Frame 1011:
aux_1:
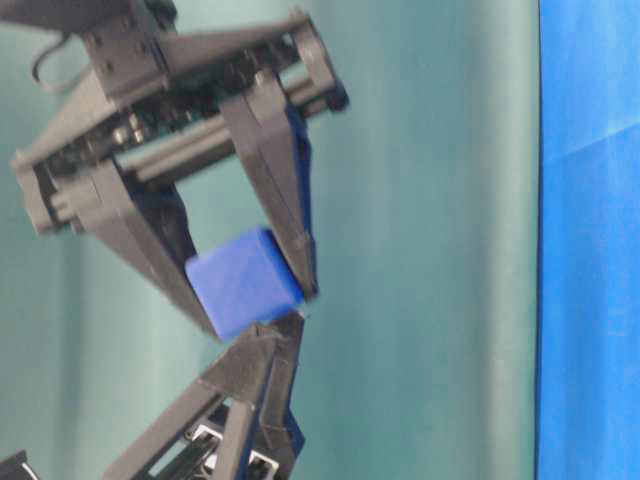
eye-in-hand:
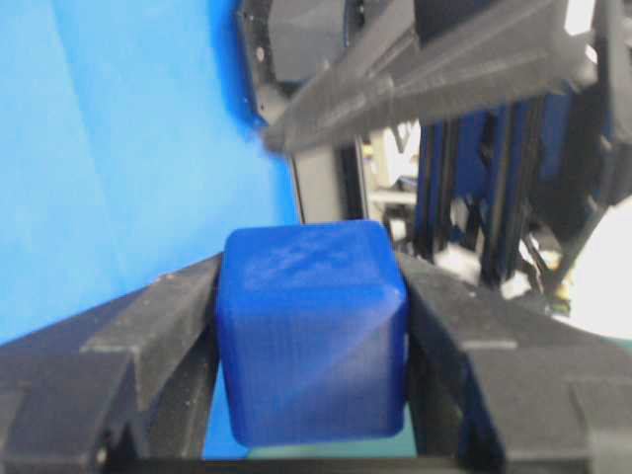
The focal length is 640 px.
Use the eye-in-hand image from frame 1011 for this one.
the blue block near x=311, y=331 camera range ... 123 mm.
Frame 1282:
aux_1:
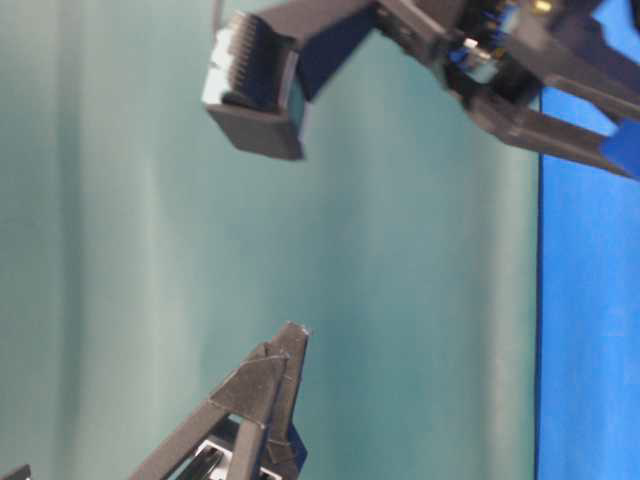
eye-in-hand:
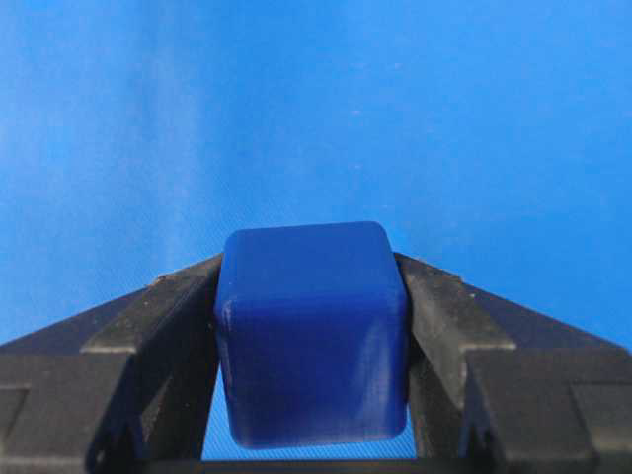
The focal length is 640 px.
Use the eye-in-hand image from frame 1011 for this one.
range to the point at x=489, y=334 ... 97 mm.
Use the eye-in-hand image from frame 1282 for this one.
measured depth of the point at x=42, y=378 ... 81 mm.
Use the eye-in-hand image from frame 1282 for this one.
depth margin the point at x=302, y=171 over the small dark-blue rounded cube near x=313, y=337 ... 134 mm.
